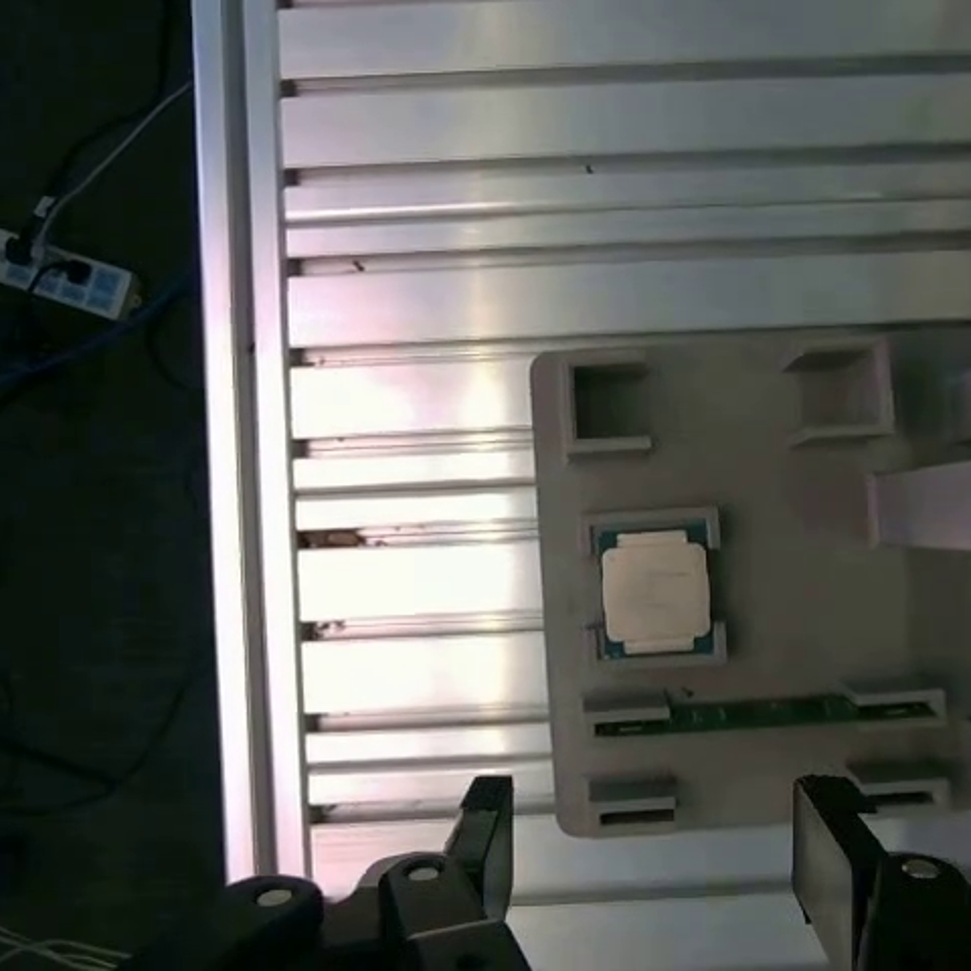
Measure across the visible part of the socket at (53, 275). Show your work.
Real span ≈ 7.6 cm
Edges: (45, 299), (62, 249)
Span in pixels = sqrt((62 - 45)^2 + (299 - 249)^2) = 53 px
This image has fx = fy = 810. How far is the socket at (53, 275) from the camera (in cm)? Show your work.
Distance from the camera = focal length * real span / span in pixels = 810 * 7.6 / 53 = 116.2 cm
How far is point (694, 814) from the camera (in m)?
0.340
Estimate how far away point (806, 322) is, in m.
0.350
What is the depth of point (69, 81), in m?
1.179
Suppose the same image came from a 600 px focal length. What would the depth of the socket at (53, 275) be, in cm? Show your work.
Distance from the camera = focal length * real span / span in pixels = 600 * 7.6 / 53 = 86.0 cm
